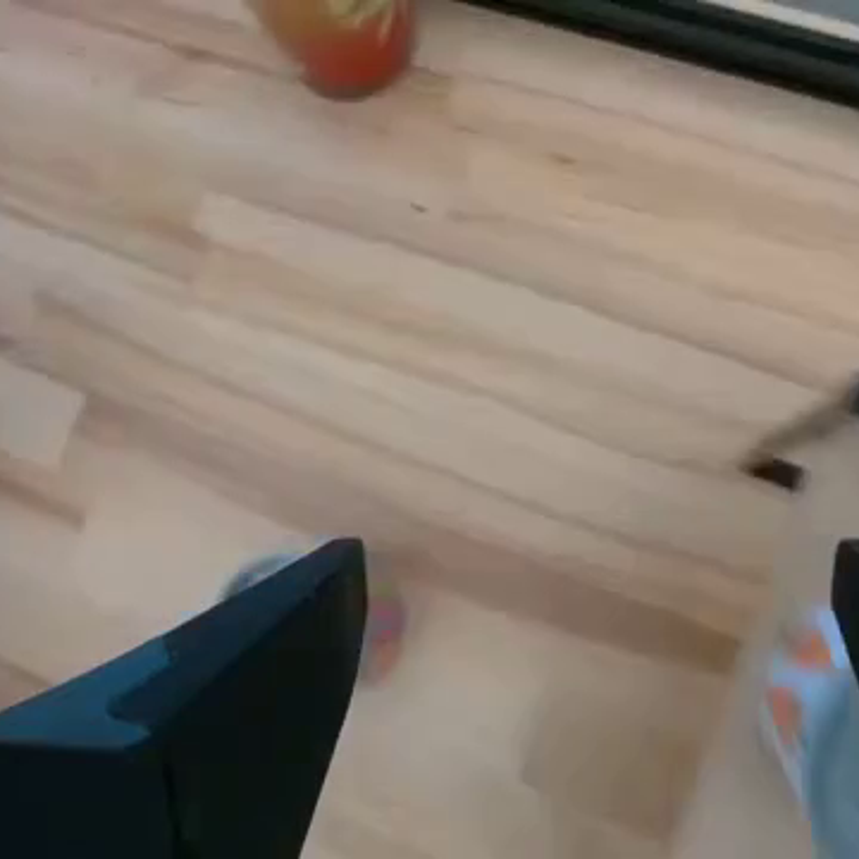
end effector approach offset of the carrot-patterned can @ (x=349, y=36) - 28.7cm.
the carrot-patterned can @ (x=349, y=36) lateral side relative to the gripper - Left.
Cam view up-or-down from the gripper's centerline for the carrot-patterned can @ (x=349, y=36) - Up.
